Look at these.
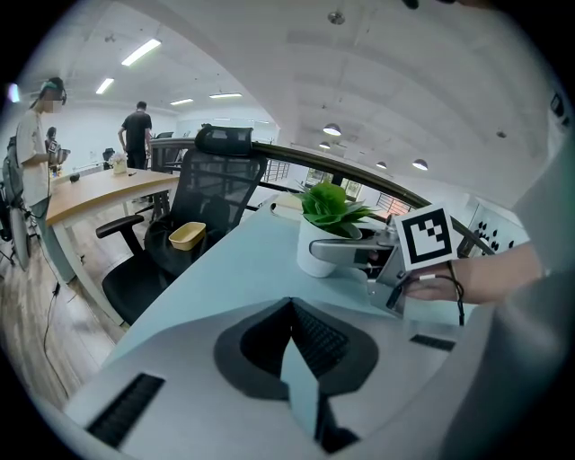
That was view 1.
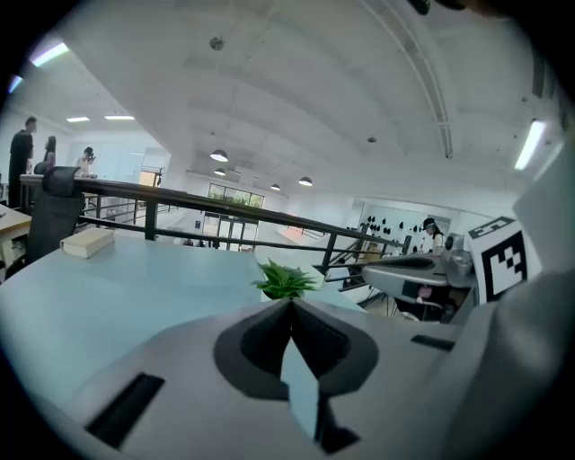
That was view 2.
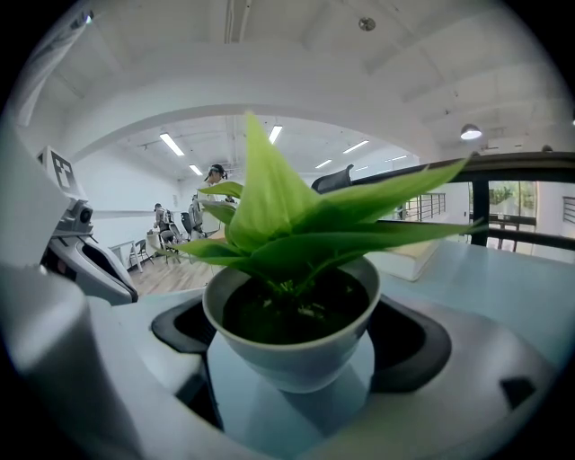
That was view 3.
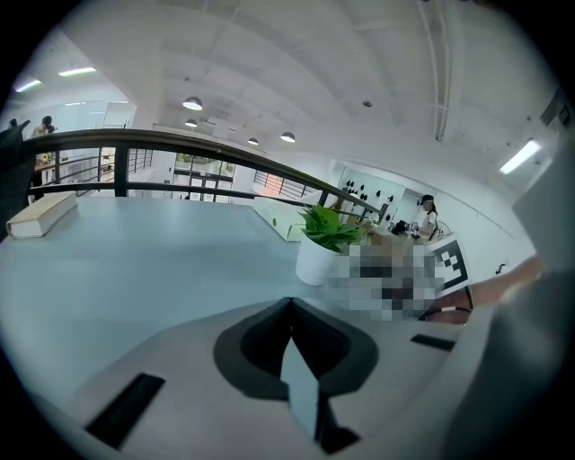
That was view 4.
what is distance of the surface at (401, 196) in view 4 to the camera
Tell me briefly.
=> 410.1 centimeters from the camera.
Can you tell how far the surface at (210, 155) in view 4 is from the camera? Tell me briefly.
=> The camera is 53.2 centimeters from the surface at (210, 155) in view 4.
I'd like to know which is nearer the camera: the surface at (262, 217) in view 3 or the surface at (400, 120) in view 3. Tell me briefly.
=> The closer one is the surface at (262, 217) in view 3.
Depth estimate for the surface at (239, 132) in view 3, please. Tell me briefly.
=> It's roughly 352.7 centimeters from the lens.
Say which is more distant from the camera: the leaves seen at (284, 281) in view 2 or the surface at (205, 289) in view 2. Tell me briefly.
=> The surface at (205, 289) in view 2 is more distant.
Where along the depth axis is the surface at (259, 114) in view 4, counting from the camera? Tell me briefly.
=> Estimated at 433.2 centimeters.
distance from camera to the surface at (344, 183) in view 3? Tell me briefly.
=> Looks like 60.8 centimeters.
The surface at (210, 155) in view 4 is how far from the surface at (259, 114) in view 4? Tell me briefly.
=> Best guess: 578.5 centimeters.
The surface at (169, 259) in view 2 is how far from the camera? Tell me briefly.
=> Maybe 43.9 centimeters.
